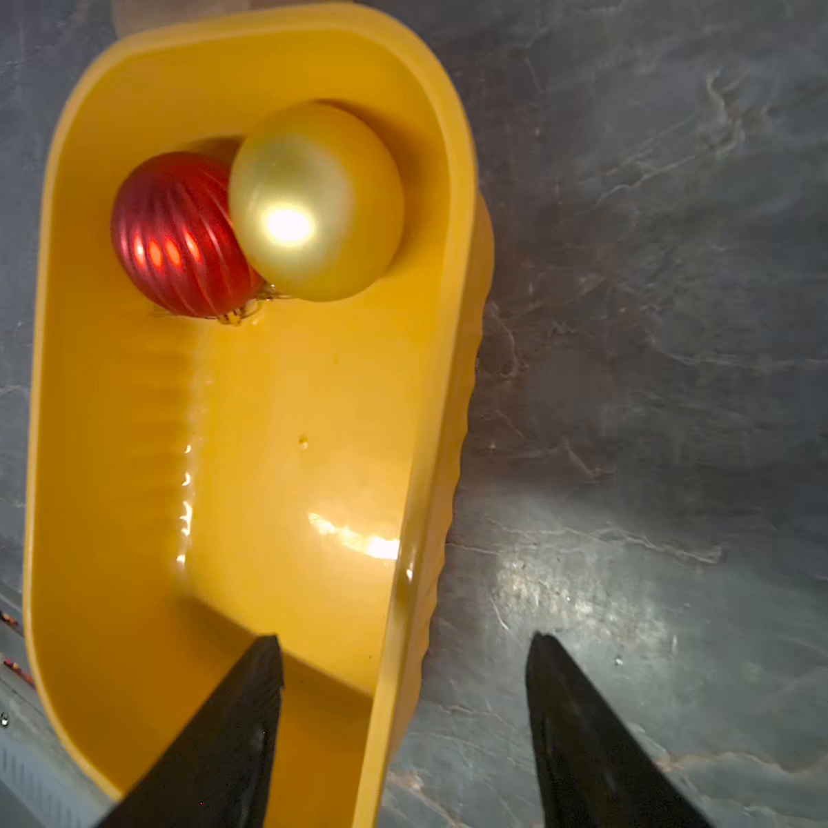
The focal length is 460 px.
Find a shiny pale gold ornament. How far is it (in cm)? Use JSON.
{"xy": [316, 182], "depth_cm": 13.7}
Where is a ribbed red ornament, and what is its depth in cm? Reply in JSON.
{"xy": [173, 239], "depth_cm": 16.3}
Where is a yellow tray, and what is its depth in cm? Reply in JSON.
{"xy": [247, 461], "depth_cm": 21.5}
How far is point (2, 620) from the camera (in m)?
0.327
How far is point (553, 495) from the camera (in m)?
0.160
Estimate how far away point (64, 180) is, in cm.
16.9
